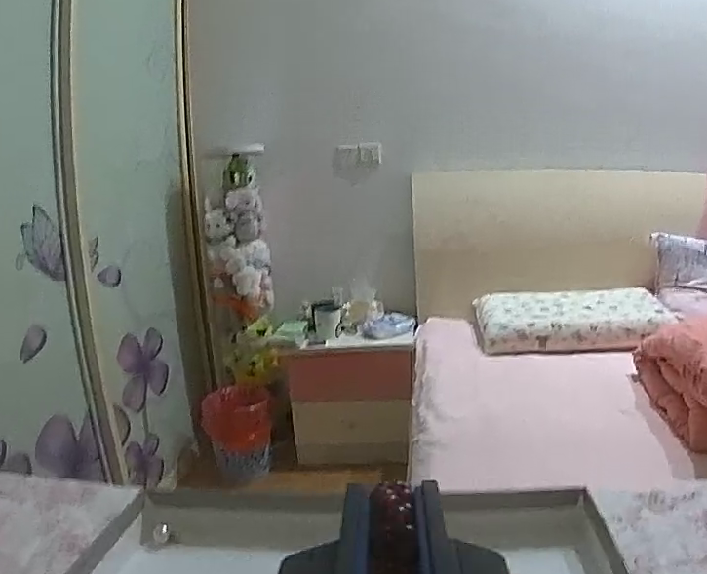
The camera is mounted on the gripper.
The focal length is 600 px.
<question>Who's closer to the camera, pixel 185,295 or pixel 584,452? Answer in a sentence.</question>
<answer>For pixel 185,295 versus pixel 584,452, closer to the camera is pixel 584,452.</answer>
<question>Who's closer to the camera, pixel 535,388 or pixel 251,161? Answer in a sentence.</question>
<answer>For pixel 535,388 versus pixel 251,161, closer to the camera is pixel 535,388.</answer>
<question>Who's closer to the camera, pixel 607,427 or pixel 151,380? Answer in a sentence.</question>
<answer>For pixel 607,427 versus pixel 151,380, closer to the camera is pixel 607,427.</answer>
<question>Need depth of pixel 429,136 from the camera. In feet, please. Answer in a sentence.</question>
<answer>The distance between the lens and pixel 429,136 is 7.4 feet.</answer>
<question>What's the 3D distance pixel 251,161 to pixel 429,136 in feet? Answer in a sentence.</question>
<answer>Pixel 429,136 lies at a distance from pixel 251,161 of about 2.3 feet.</answer>
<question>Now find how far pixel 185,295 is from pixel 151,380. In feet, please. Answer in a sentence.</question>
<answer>The direct distance between pixel 151,380 and pixel 185,295 works out to 1.5 feet.</answer>
